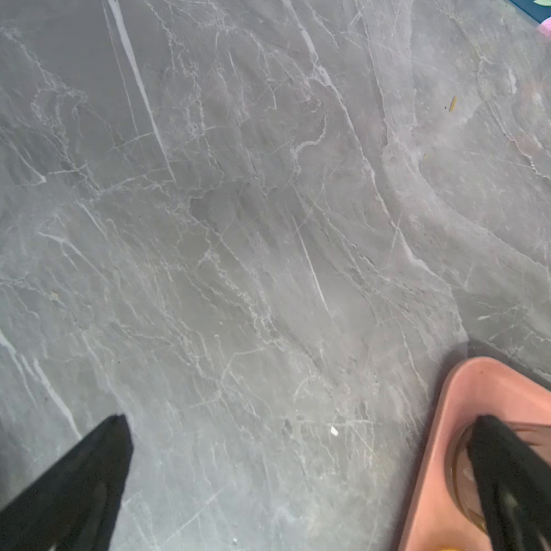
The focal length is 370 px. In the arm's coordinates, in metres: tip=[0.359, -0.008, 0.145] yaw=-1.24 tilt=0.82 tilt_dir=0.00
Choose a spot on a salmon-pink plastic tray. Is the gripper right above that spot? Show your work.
Salmon-pink plastic tray: pixel (484, 387)
Spot straight below the gripper: (236, 385)
Gap right in the picture ≈ 0.173 m
Gap up in the picture ≈ -0.008 m
Picture right, in the arm's axes = (cos(yaw), sin(yaw)) = (cos(-1.24), sin(-1.24)) = (0.325, -0.946)
Picture up, in the arm's axes = (-sin(yaw), cos(yaw)) = (0.946, 0.325)
Move = gap right × picture right + gap up × picture up = 0.173 × (0.325, -0.946) + (-0.008) × (0.946, 0.325) = (0.049, -0.166) m
New position = tip + move = (0.359, -0.008) + (0.049, -0.166) = (0.408, -0.174) m
Length of the move = √(0.049² + (-0.166)²) = 0.173 m
Lined up (within 0.02 m)? 0.173 ≥ 0.02, so no
